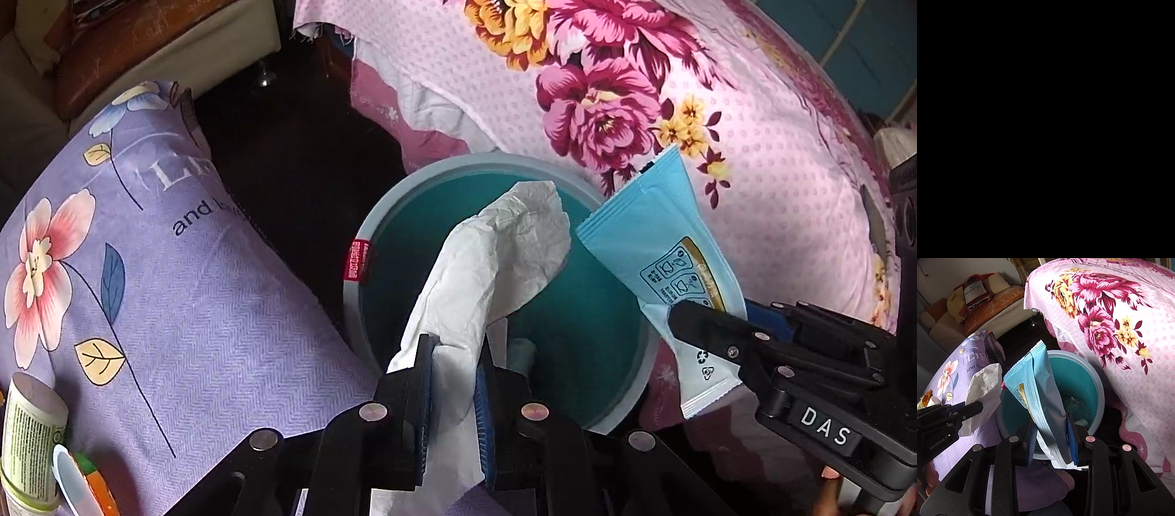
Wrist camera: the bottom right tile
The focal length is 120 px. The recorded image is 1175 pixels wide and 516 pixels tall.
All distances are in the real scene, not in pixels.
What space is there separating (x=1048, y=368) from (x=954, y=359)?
456mm

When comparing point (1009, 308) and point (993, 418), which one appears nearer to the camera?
point (993, 418)

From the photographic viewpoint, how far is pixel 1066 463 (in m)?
0.10

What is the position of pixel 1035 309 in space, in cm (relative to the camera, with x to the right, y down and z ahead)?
(-6.9, -45.8, 61.3)

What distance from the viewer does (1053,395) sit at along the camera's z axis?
11.3 centimetres

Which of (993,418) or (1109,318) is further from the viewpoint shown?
(993,418)

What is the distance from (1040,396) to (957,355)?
0.46m

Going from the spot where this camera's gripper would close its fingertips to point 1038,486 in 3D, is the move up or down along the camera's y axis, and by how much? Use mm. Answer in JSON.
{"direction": "down", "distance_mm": 157}

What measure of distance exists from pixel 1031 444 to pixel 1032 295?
1.912 ft

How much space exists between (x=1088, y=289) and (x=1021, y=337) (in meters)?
1.00

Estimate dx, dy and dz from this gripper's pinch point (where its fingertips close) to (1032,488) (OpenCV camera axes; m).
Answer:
(-0.036, 0.153, 0.039)

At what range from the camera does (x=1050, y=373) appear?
115 mm

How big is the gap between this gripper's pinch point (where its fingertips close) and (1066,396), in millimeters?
296

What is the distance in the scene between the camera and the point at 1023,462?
6.5 cm

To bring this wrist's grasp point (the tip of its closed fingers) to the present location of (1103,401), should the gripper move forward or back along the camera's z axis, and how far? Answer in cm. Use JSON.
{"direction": "forward", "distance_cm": 6.2}

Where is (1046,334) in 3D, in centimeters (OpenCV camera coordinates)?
(0.4, -46.5, 100.7)

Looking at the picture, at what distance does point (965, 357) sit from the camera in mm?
332

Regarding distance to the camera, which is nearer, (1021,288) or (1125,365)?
(1125,365)

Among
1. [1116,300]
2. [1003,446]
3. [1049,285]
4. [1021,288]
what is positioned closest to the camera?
[1003,446]

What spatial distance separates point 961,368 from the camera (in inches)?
12.26

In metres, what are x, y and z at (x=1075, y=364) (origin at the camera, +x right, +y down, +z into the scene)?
(0.066, -0.050, 0.263)

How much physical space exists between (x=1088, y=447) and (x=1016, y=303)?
104.4 centimetres

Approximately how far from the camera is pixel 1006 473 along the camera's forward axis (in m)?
0.05

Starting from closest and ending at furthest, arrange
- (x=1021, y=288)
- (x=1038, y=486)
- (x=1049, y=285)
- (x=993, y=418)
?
(x=1038, y=486) → (x=993, y=418) → (x=1049, y=285) → (x=1021, y=288)

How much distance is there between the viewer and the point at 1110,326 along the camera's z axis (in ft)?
0.58

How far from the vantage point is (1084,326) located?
0.838ft

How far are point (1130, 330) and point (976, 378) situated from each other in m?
0.24
